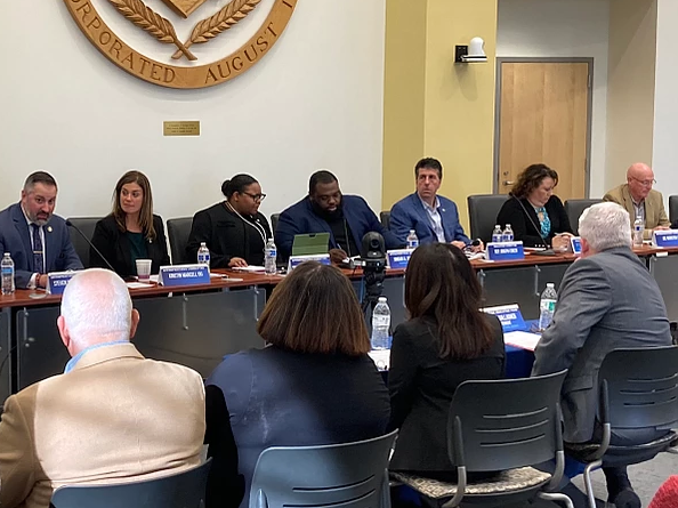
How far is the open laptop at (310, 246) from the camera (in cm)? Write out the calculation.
Edge pixels: (291, 245), (329, 243)
Actual size: about 20.3 cm
Size in the image = sqrt((329 - 291)^2 + (245 - 243)^2) = 38 px
Focal length: about 1010 px
Distance = focal length * actual size / size in the image = 1010 * 20.3 / 38 = 539.6 cm
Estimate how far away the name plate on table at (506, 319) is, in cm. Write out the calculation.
Edge pixels: (483, 308), (528, 328)
Actual size: about 20.1 cm
Size in the image = sqrt((528 - 483)^2 + (328 - 308)^2) = 49 px
Distance = focal length * actual size / size in the image = 1010 * 20.1 / 49 = 414.3 cm
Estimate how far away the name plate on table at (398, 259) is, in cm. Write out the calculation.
Edge pixels: (386, 251), (413, 251)
Actual size: about 15.0 cm
Size in the image = 413 - 386 = 27 px
Distance = focal length * actual size / size in the image = 1010 * 15.0 / 27 = 561.1 cm
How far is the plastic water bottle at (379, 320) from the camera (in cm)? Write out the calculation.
Edge pixels: (381, 296), (380, 349)
Actual size: about 21.3 cm
Size in the image = sqrt((381 - 380)^2 + (349 - 296)^2) = 53 px
Distance = focal length * actual size / size in the image = 1010 * 21.3 / 53 = 405.9 cm
